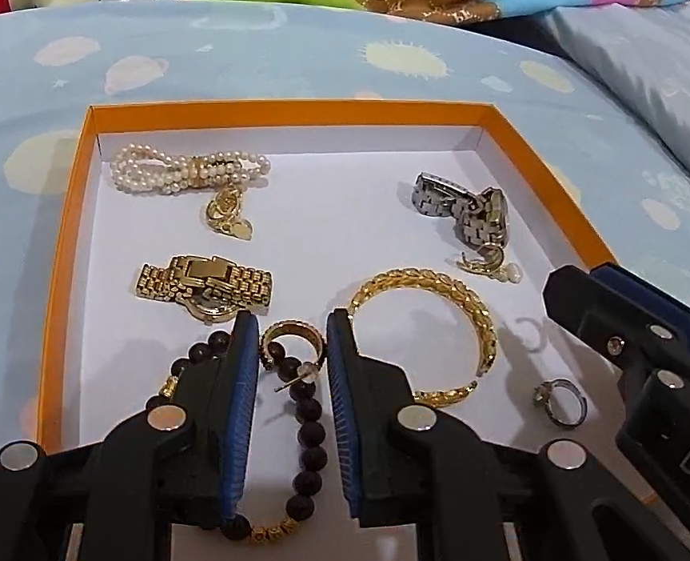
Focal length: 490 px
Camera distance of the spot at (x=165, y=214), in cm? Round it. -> 19 centimetres, roughly.
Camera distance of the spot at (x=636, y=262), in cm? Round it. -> 23 centimetres, roughly.
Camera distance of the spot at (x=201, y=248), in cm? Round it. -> 19 centimetres, roughly.
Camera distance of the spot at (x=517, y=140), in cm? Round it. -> 23 centimetres, roughly.
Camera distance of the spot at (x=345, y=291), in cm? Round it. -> 19 centimetres, roughly.
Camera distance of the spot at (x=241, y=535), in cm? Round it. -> 12 centimetres, roughly.
